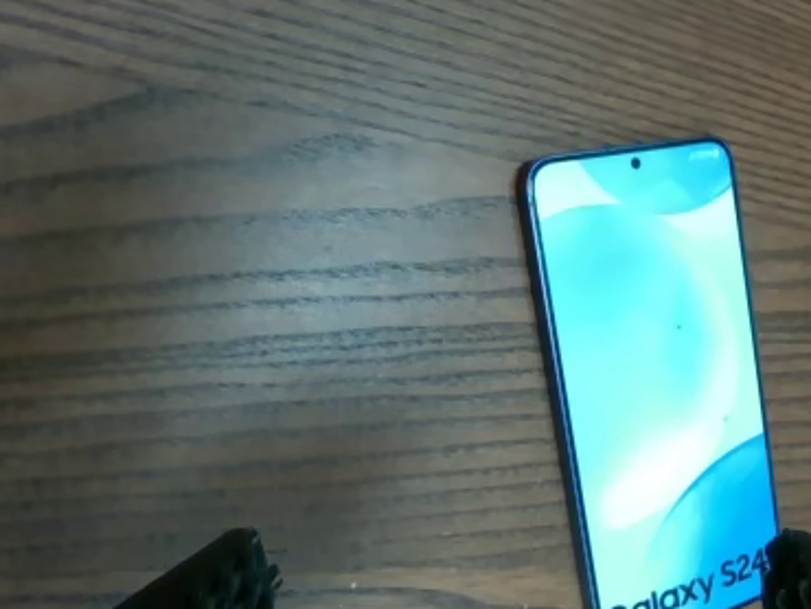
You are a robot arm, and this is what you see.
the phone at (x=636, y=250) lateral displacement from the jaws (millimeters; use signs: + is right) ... 43
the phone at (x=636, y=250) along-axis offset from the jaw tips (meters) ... 0.138
